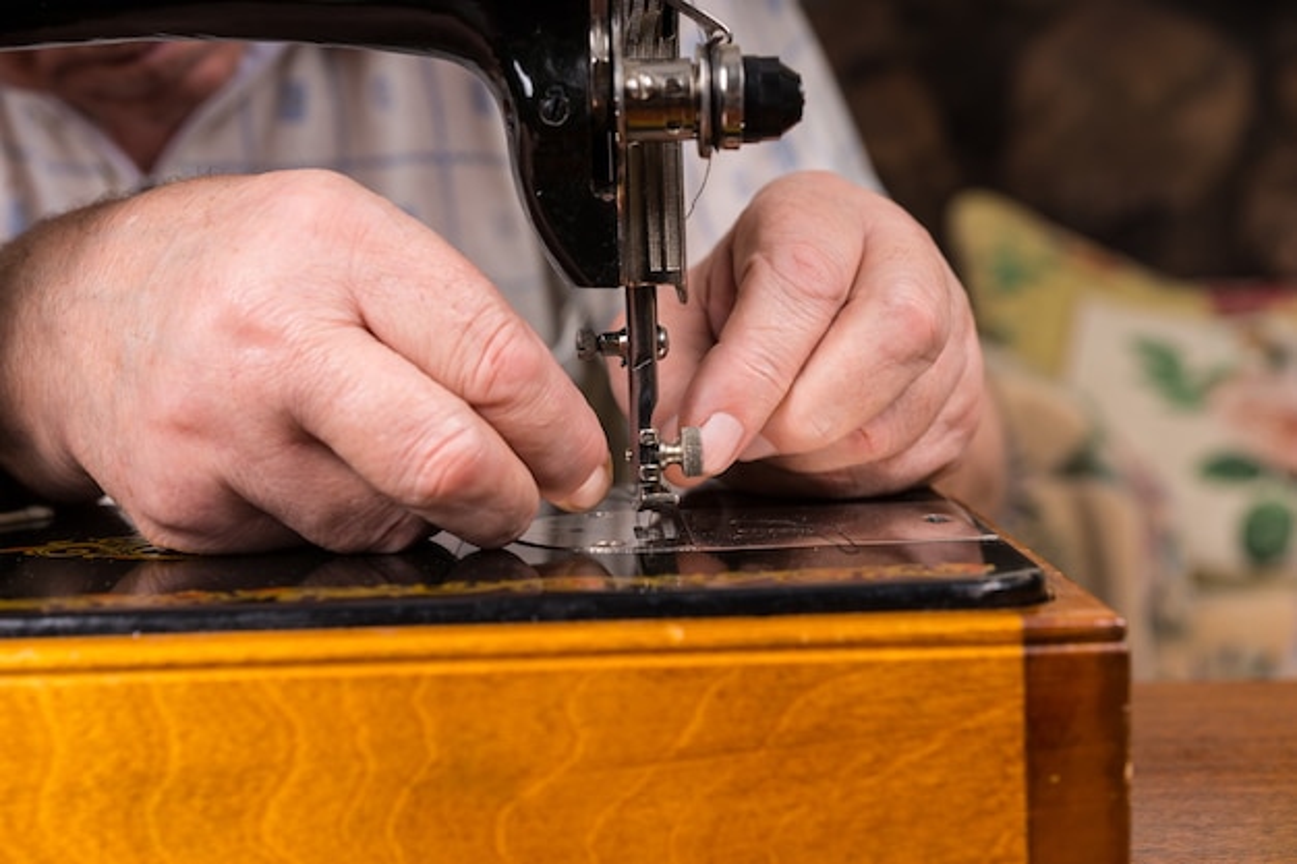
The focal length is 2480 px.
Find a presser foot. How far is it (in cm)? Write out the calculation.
Location: (659, 463)
Edges: (637, 508), (688, 427)
Apparent span = √((688 − 637)² + (508 − 427)²) = 96 px
Real span ≈ 2.6 cm
Distance from the camera = focal length × real span / apparent span = 2480 × 2.6 / 96 = 67.2 cm
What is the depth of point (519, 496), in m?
0.639
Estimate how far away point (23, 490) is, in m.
0.742
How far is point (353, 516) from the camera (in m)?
0.648
